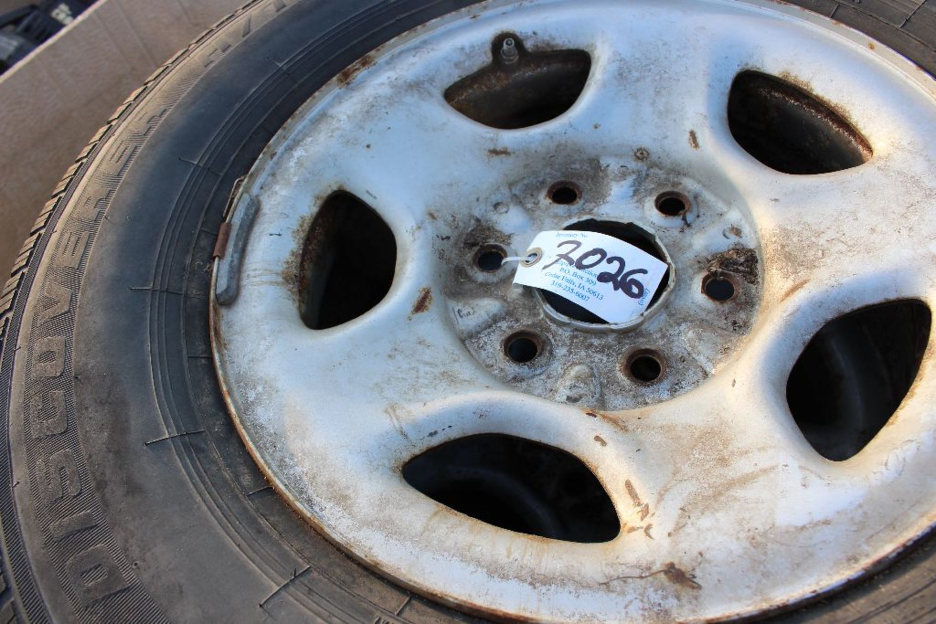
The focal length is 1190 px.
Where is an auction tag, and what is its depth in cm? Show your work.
Position in the image: (593, 271)
Edge pixels: (525, 255), (656, 288)
Size in the image = sqrt((656 - 525)^2 + (288 - 255)^2) = 135 px
True size ≈ 7.9 cm
Distance = focal length * true size / size in the image = 1190 * 7.9 / 135 = 69.6 cm
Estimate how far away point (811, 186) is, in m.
0.680
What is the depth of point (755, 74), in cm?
73.2
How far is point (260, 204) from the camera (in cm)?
70.9
